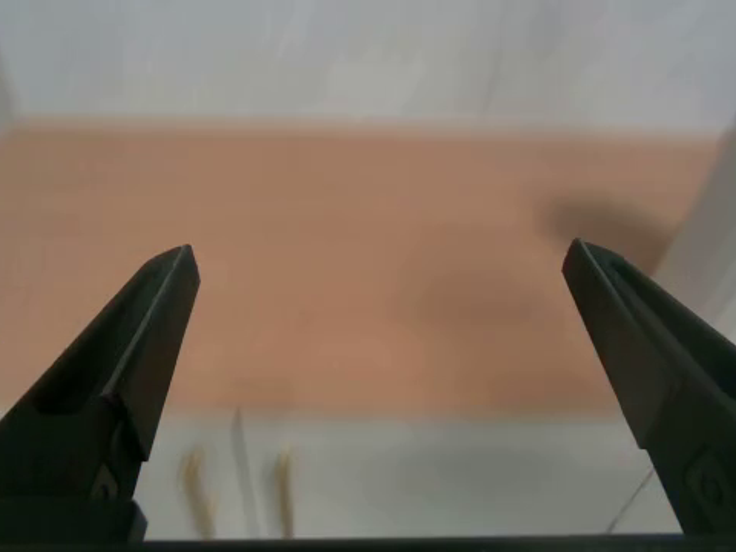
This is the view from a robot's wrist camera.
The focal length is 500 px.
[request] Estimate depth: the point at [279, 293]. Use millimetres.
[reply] 487 mm
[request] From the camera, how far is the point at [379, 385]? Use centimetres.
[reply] 41.0 cm
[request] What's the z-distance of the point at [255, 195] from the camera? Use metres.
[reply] 0.624 m
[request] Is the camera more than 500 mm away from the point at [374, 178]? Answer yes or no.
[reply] yes
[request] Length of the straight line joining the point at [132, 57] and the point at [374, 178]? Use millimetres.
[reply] 439 mm
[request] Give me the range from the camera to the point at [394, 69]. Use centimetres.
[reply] 80.4 cm
